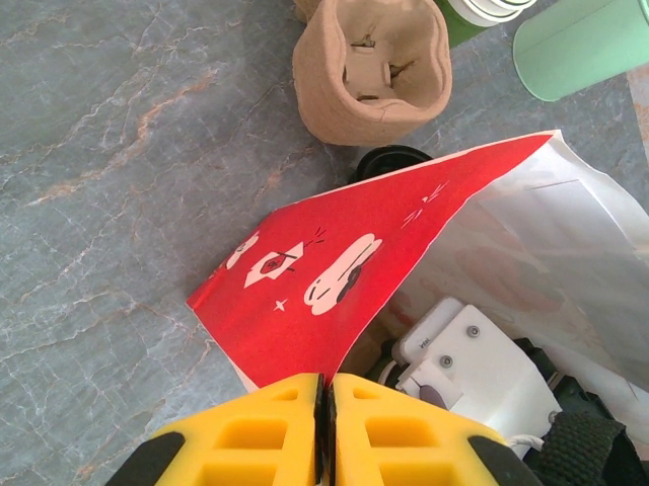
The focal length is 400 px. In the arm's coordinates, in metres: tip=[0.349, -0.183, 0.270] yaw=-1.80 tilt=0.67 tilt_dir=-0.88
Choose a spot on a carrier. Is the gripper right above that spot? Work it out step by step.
Carrier: pixel (370, 66)
Spot straight below the gripper: (197, 309)
Error right in the picture ≈ 0.130 m
Error up in the picture ≈ 0.195 m
Picture right, in the arm's axes = (cos(yaw), sin(yaw)) = (cos(-1.80), sin(-1.80)) = (-0.227, -0.974)
Picture up, in the arm's axes = (-sin(yaw), cos(yaw)) = (0.974, -0.227)
Move = error right · picture right + error up · picture up = 0.130 · (-0.227, -0.974) + 0.195 · (0.974, -0.227) = (0.160, -0.171) m
Target = tip + move = (0.349, -0.183) + (0.160, -0.171) = (0.509, -0.354) m
Distance to move = √(0.160² + (-0.171)²) = 0.234 m
Lined up (within 0.02 m)? 0.234 ≥ 0.02, so no
